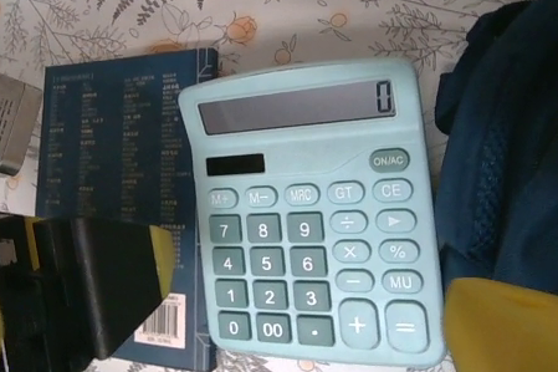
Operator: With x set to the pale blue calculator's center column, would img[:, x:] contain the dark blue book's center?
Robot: no
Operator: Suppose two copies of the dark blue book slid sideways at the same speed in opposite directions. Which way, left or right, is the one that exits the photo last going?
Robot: right
